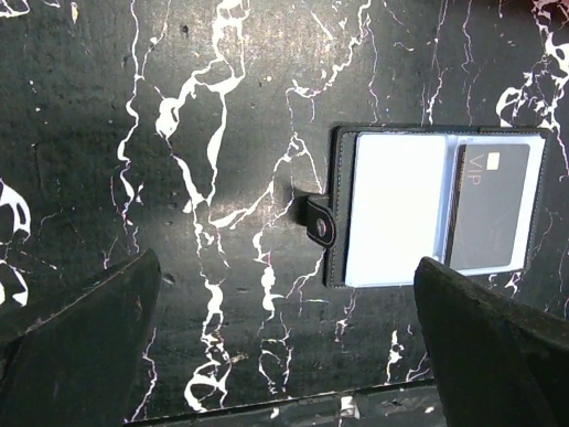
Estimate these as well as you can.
1. Give an estimate of the distance between the surface at (202, 170) and the surface at (96, 306). Answer in metres.
0.141 m
2. Find the real distance, not the image one, between the surface at (566, 7) and the surface at (222, 18). Answer in metres.
0.223 m
3. depth check: the surface at (446, 308) vs the surface at (566, 7), which is farther
the surface at (566, 7)
4. Need depth of the surface at (483, 391) from the camera. Answer in metres.
0.095 m
